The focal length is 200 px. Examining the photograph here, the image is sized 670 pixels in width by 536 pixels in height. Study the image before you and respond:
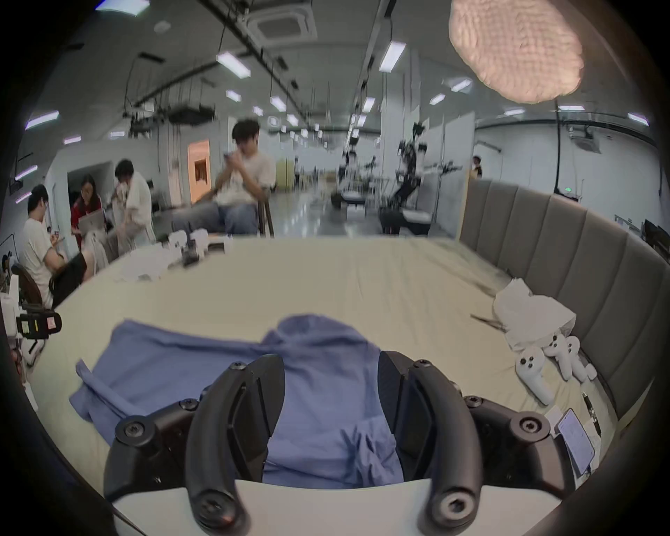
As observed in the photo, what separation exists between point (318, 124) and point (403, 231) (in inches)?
246.07

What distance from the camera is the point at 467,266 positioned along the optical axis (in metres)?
0.658

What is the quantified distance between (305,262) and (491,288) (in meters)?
0.638

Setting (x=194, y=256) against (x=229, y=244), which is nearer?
(x=194, y=256)

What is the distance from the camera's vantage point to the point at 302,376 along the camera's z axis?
29.5 cm

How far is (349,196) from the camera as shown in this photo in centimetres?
370.4

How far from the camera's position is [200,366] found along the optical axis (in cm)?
28.1

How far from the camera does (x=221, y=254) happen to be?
2.410 ft

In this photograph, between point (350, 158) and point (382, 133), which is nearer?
point (350, 158)

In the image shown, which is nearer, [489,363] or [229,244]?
[489,363]

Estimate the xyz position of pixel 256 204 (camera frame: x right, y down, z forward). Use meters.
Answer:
(-0.547, -0.444, 1.266)

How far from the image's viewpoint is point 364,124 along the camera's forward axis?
225.46 inches

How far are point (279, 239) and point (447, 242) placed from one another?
0.822m

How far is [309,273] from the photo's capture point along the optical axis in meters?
0.611

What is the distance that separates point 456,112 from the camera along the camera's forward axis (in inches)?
185.40

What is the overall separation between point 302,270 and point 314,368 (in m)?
0.364

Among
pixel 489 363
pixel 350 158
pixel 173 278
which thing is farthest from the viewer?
pixel 350 158

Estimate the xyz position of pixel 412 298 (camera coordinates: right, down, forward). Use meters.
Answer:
(0.205, 0.078, 0.495)

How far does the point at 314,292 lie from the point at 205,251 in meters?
0.577

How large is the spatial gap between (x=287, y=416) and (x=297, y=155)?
24.610 feet

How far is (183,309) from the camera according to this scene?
415 millimetres

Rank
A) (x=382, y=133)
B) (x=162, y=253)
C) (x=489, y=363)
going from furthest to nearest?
(x=382, y=133) > (x=162, y=253) > (x=489, y=363)

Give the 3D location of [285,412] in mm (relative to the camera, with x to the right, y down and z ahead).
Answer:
(-72, 212, 236)
